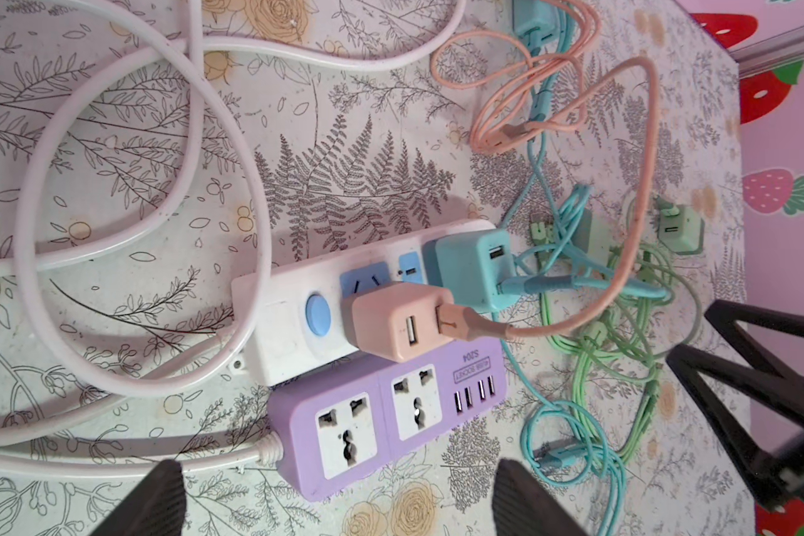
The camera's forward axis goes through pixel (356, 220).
(1) Please provide the x, y, z coordinates, in metres, of the purple power strip in a frame centered at the closed fingertips of the gripper and aligned with the camera (x right, y down, z forward).
Solution: (0.025, 0.043, 0.143)
(2) Give three numbers, x, y, z, in metres: the position of the pink plug relative to the camera, with axes x right, y down, z forward.
Solution: (0.023, 0.033, 0.191)
